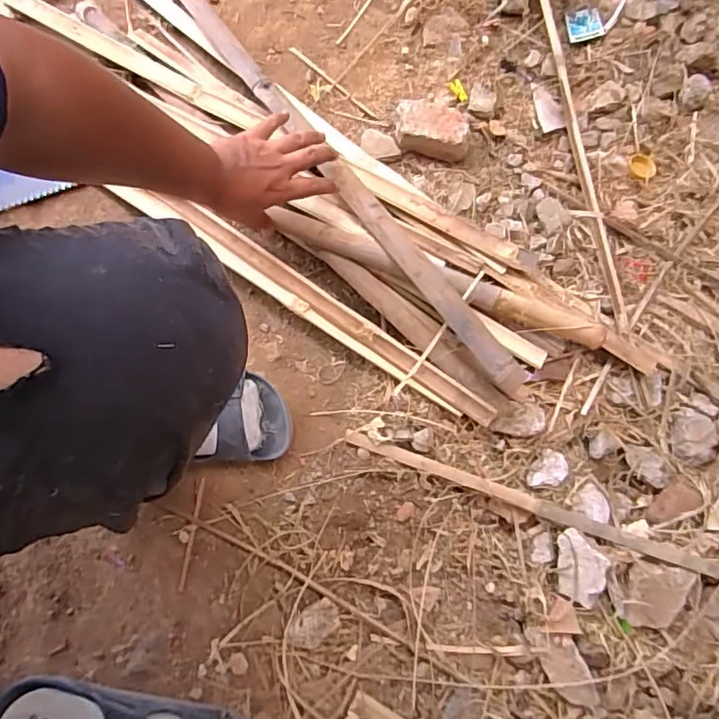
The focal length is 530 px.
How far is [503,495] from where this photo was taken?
657 mm

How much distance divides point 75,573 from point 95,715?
5.76 inches

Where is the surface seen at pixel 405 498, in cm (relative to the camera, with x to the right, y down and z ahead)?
(5.8, 16.6, 68.1)

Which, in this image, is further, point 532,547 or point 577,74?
point 577,74

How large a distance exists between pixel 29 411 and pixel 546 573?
0.59 metres

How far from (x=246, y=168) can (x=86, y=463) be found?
387 millimetres

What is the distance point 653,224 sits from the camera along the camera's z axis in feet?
2.36

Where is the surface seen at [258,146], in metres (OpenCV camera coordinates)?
(-0.111, -0.237, 0.569)

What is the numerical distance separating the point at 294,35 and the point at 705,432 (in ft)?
2.60

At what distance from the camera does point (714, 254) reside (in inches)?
28.48

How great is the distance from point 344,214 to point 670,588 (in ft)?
1.91

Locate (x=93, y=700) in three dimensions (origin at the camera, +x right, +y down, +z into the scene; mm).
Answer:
(-280, 354, 614)

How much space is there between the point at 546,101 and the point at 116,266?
0.72 meters

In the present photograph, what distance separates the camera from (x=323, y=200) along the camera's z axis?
26.27 inches

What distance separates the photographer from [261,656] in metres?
0.66

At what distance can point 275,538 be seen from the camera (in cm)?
66.5

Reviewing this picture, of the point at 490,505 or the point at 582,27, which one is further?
the point at 582,27

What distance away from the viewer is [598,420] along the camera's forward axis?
0.68m

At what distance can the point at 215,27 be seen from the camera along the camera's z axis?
0.74 m

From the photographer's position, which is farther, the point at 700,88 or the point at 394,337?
the point at 700,88

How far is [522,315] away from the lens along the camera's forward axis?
0.65m
